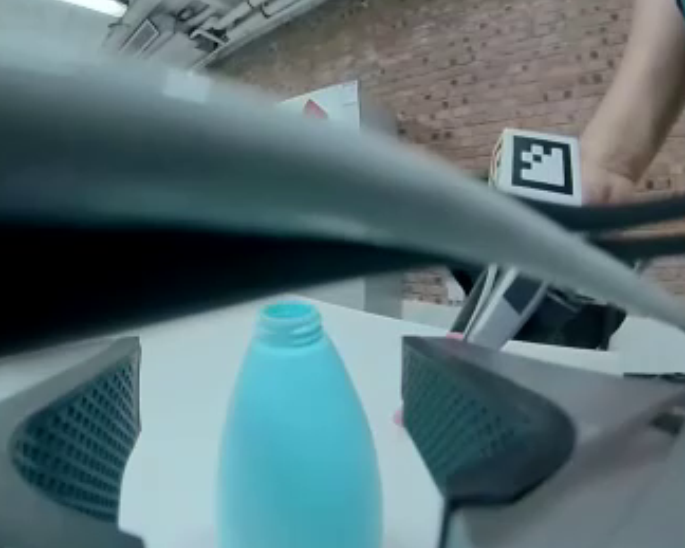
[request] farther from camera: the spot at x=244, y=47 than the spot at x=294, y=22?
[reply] yes
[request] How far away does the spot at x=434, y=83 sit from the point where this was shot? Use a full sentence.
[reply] The range from the camera to the spot at x=434, y=83 is 1.64 m.
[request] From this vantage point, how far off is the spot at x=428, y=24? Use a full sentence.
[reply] From the viewpoint of this photo, the spot at x=428, y=24 is 1.54 m away.
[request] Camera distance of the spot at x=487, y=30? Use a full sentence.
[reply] The distance from the camera to the spot at x=487, y=30 is 1.40 m.
